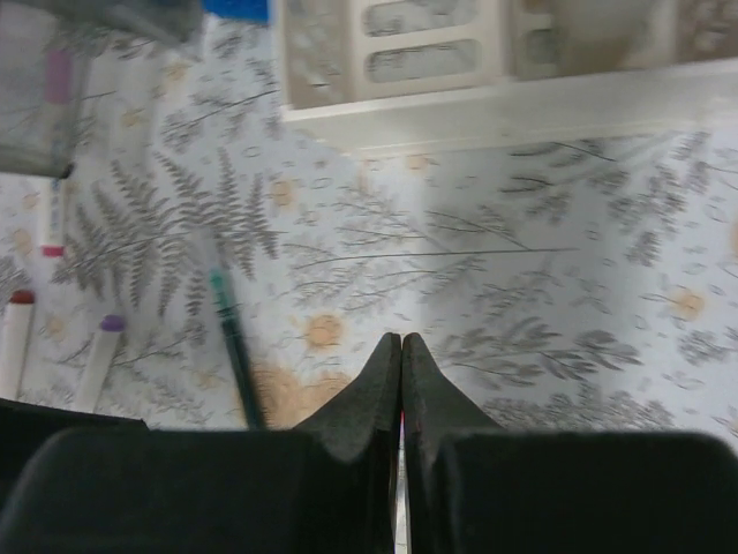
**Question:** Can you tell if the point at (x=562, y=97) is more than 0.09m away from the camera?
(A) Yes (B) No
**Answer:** A

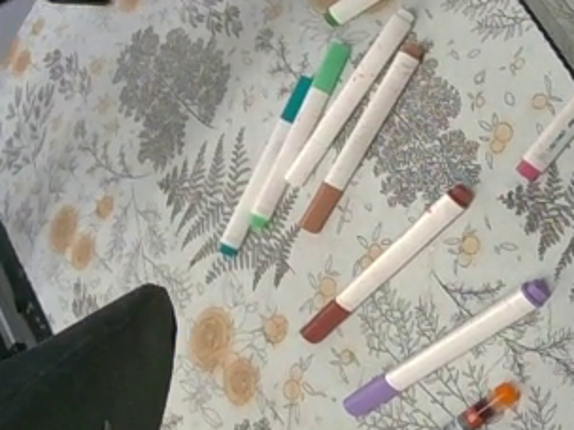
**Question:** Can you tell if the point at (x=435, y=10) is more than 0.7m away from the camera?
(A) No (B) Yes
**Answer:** A

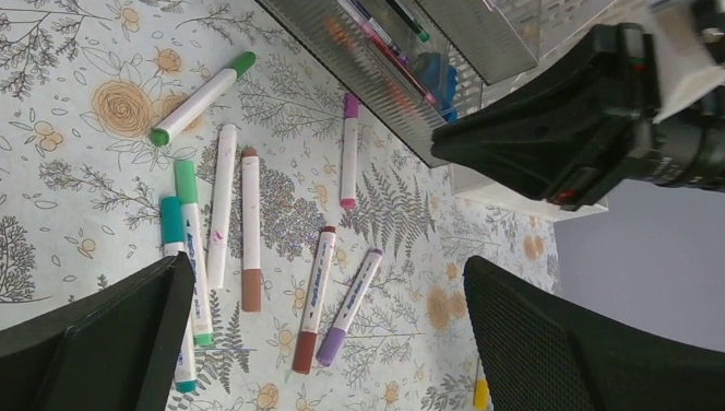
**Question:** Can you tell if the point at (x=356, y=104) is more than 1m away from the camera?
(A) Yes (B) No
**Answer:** B

